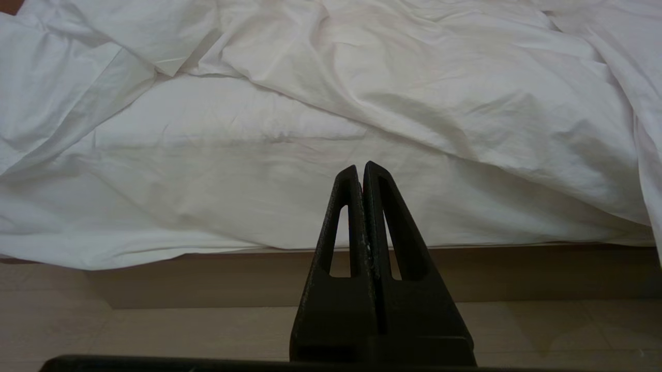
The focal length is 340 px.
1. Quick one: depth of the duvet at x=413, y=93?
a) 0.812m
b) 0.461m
b) 0.461m
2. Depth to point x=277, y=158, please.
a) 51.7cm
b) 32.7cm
a) 51.7cm
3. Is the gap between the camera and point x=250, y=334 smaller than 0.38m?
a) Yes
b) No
b) No
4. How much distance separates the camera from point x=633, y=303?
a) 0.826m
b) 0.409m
a) 0.826m
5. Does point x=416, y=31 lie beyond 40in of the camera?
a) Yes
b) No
b) No
